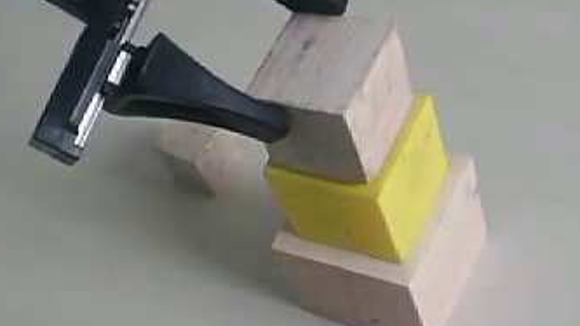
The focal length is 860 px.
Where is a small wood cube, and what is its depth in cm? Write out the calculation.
Position in the image: (335, 72)
Opposite edges: (325, 177), (336, 18)
Span in pixels = √((336 − 325)² + (177 − 18)²) = 159 px
True span ≈ 6.8 cm
Distance from the camera = focal length × true span / span in pixels = 860 × 6.8 / 159 = 36.8 cm
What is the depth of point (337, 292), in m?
0.468
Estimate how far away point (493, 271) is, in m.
0.489
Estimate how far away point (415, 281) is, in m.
0.422
